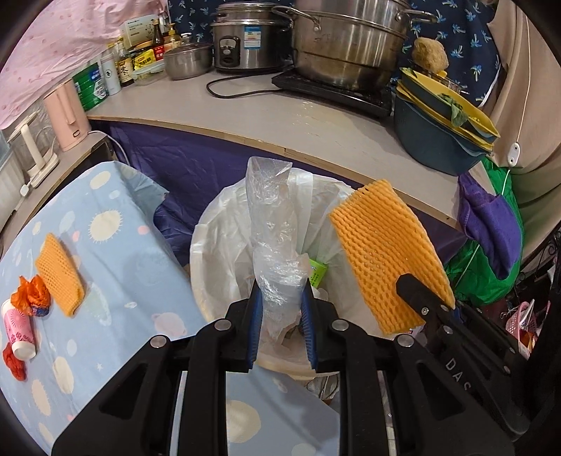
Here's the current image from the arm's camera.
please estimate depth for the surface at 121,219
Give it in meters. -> 0.263 meters, roughly.
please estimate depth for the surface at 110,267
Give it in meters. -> 0.217 meters, roughly.
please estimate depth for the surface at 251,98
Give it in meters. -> 0.425 meters, roughly.
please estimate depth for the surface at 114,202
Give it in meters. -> 0.280 meters, roughly.
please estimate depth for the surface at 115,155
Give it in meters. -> 0.532 meters, roughly.
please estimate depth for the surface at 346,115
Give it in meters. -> 0.404 meters, roughly.
